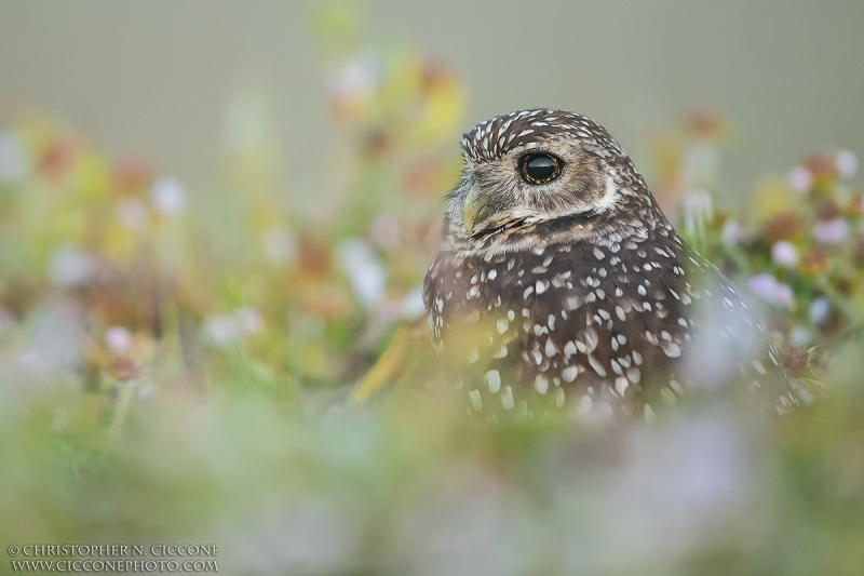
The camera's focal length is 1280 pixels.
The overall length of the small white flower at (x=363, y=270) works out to 2 cm.
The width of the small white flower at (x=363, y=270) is 1 cm.
